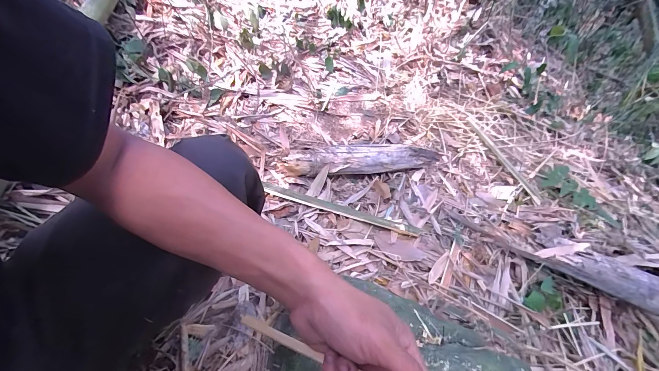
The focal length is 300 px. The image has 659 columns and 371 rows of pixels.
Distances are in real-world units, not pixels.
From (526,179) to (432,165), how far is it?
34.1 centimetres

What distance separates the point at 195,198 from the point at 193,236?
0.113 ft

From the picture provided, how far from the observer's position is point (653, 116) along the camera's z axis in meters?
1.390

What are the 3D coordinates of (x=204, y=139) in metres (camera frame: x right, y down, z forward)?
(-0.158, -0.058, 0.377)

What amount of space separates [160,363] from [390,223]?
0.616 meters

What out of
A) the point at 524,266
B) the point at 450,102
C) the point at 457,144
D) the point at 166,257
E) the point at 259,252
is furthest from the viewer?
the point at 450,102

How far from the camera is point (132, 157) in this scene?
28.0 centimetres

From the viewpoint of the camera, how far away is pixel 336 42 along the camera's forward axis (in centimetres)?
142.5

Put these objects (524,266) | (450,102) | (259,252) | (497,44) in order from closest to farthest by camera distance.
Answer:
(259,252) < (524,266) < (450,102) < (497,44)

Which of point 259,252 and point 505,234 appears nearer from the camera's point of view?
point 259,252

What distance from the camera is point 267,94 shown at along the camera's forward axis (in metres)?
1.161

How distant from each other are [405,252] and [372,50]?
3.291 feet

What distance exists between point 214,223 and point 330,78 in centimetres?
113.9

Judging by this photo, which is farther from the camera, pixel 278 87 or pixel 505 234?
pixel 278 87

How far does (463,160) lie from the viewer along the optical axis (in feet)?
3.694

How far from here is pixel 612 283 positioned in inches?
31.68

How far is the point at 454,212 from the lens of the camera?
931 mm

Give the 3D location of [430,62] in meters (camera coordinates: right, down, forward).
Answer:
(0.461, -0.562, 1.358)

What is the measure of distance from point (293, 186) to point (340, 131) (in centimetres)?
32.9

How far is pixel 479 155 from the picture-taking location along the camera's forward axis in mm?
1135

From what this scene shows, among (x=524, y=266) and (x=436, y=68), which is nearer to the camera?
(x=524, y=266)

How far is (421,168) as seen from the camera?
106.2cm

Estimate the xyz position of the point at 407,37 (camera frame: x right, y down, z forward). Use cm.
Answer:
(37.2, -70.6, 142.8)
